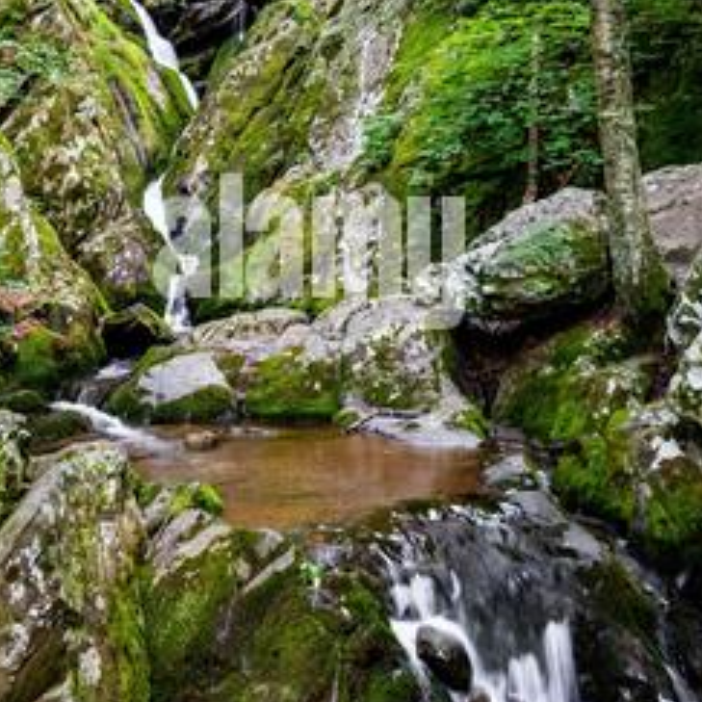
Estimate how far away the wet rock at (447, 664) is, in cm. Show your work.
Endpoints: (419, 627), (469, 692)
Physical span ≈ 45.0 cm
Span in the image = √((469 - 419)² + (692 - 627)²) = 82 px
Focal length ≈ 840 px
Distance from the camera = focal length · physical span / span in the image = 840 · 45.0 / 82 = 461.0 cm
